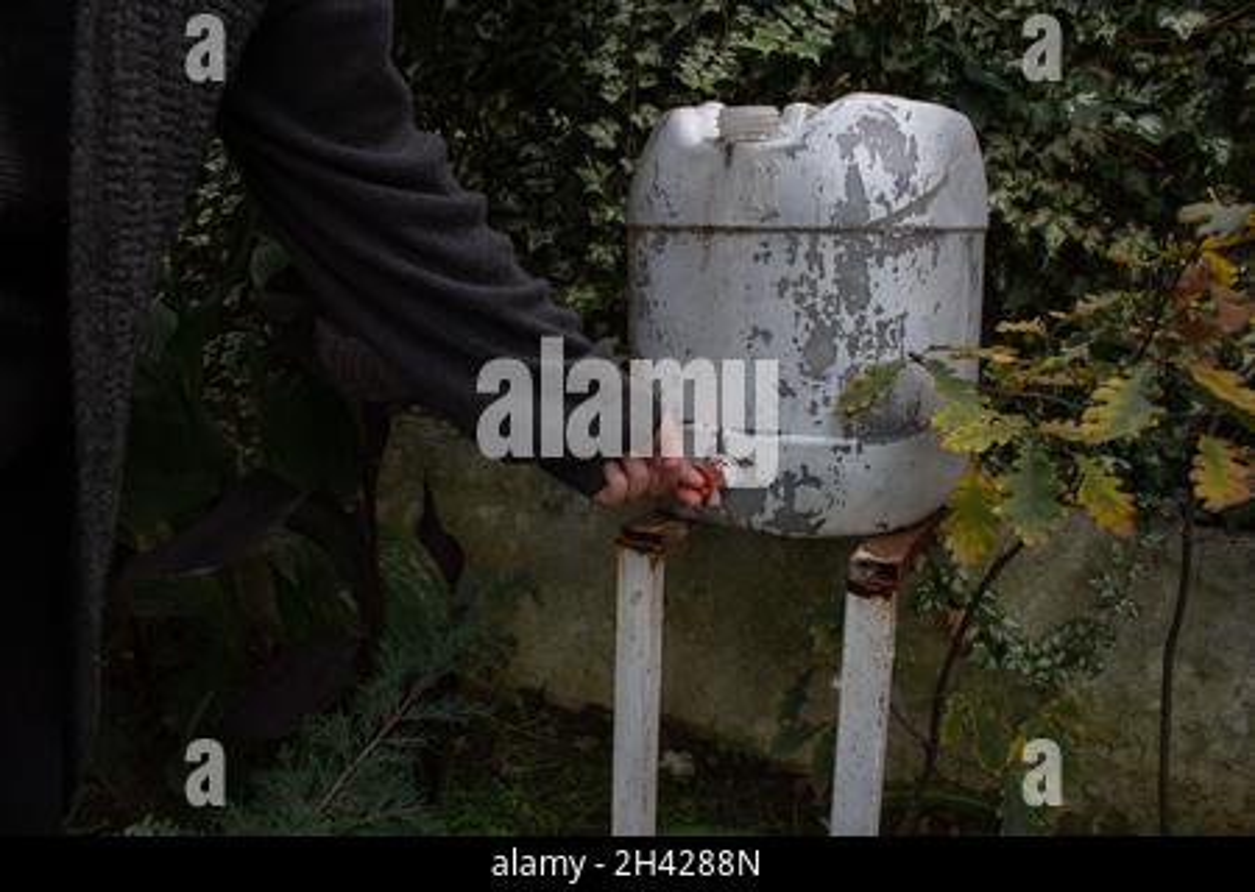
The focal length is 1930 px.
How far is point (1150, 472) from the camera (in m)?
2.092
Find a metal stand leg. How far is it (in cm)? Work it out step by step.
Pixel: (640, 670)
Endpoints: (631, 834), (648, 517)
Apparent span = sqrt((648 - 631)^2 + (834 - 517)^2) = 317 px
Real span ≈ 31.0 cm
Depth = focal length * real span / apparent span = 1930 * 31.0 / 317 = 188.7 cm
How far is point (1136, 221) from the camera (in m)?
2.117
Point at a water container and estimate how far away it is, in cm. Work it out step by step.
Pixel: (818, 285)
Endpoints: (779, 112), (868, 531)
Apparent span = sqrt((868 - 779)^2 + (531 - 112)^2) = 428 px
Real span ≈ 40.3 cm
Depth = focal length * real span / apparent span = 1930 * 40.3 / 428 = 181.7 cm
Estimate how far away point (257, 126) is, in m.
1.454
